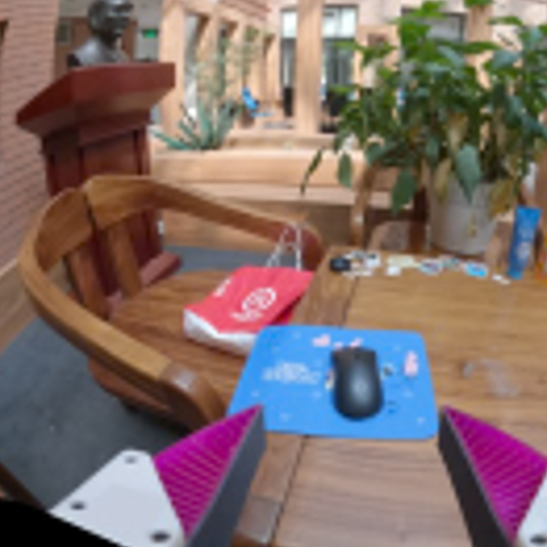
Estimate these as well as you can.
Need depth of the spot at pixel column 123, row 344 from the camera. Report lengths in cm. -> around 54.8 centimeters
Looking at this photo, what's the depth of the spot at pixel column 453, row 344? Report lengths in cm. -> around 50.7 centimeters
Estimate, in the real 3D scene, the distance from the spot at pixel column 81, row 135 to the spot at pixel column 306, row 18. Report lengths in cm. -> around 406.7 centimeters
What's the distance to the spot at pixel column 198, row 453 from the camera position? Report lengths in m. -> around 0.117 meters
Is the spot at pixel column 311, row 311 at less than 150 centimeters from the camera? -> yes
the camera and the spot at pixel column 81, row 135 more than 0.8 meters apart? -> yes
